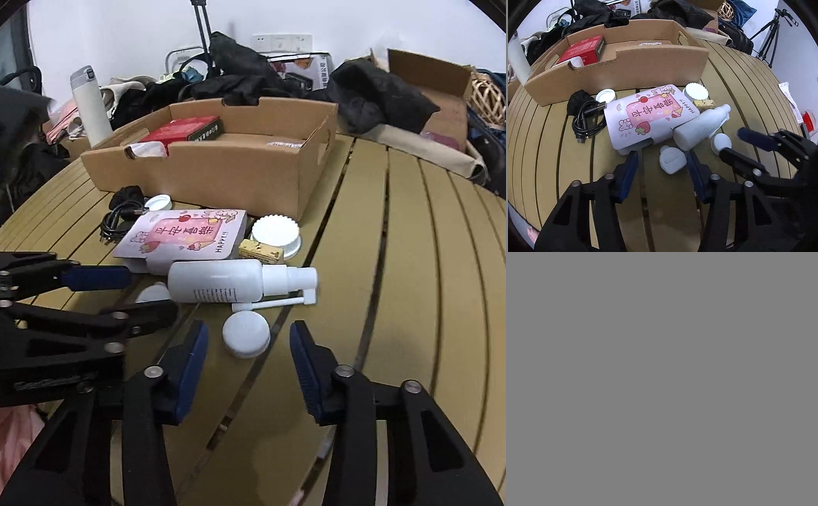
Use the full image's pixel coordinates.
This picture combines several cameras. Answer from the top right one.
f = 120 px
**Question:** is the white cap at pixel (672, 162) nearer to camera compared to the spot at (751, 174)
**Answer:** no

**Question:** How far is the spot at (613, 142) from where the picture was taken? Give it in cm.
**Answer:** 11.3 cm

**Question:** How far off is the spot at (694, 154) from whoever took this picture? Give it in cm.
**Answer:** 11.1 cm

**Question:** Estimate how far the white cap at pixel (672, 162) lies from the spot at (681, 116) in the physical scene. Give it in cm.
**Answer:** 5.1 cm

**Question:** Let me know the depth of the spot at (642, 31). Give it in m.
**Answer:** 0.251 m

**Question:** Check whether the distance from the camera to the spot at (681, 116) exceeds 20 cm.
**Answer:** no

